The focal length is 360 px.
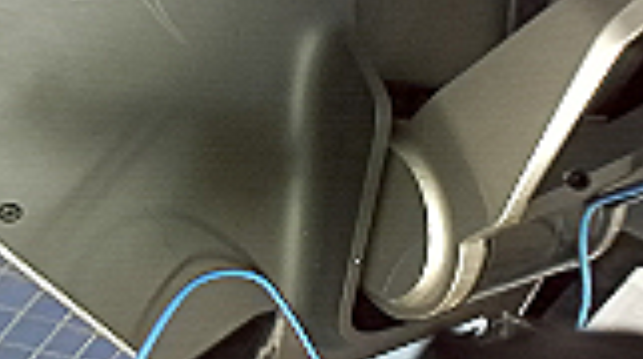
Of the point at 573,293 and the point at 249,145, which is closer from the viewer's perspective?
the point at 249,145

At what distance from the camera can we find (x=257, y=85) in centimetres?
20.3

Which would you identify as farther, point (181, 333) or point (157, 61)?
point (181, 333)

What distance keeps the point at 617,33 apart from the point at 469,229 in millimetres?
96

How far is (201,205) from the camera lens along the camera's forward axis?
206mm

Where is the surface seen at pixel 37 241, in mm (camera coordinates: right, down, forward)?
(-135, 30, 170)

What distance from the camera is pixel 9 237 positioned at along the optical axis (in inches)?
6.45

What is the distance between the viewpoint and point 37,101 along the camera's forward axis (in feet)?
0.520

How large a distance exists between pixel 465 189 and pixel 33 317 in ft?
1.964

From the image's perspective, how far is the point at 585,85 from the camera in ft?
0.463

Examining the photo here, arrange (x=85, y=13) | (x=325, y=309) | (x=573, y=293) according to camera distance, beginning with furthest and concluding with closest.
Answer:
1. (x=573, y=293)
2. (x=325, y=309)
3. (x=85, y=13)

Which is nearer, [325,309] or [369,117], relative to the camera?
[369,117]

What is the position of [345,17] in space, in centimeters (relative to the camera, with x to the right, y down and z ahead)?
(1.4, -9.5, 21.3)

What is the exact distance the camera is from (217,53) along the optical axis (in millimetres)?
190

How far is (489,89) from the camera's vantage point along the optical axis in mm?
165

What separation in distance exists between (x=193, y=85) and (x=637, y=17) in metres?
0.191

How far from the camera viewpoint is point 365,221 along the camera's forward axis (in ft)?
0.713

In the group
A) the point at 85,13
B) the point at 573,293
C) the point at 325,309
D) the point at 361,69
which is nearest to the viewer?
the point at 85,13

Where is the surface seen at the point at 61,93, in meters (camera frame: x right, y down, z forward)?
(-0.117, -0.039, 0.162)

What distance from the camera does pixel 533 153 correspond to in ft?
0.496

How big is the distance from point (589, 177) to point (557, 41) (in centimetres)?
5.7

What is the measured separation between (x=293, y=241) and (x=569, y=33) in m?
0.181

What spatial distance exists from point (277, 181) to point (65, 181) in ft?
0.356
